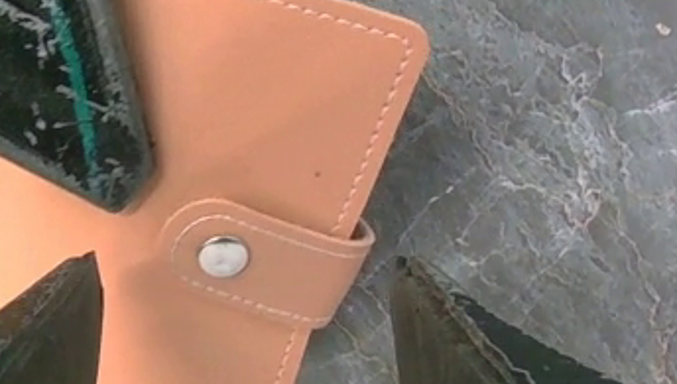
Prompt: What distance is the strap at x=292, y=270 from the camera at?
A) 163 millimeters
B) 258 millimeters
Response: A

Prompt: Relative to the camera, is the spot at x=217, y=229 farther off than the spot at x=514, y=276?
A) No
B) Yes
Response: A

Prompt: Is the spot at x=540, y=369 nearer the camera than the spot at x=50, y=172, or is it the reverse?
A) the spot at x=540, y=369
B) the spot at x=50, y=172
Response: A

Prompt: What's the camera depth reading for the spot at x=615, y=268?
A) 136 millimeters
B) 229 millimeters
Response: B

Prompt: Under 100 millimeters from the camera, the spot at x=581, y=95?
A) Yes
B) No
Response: B

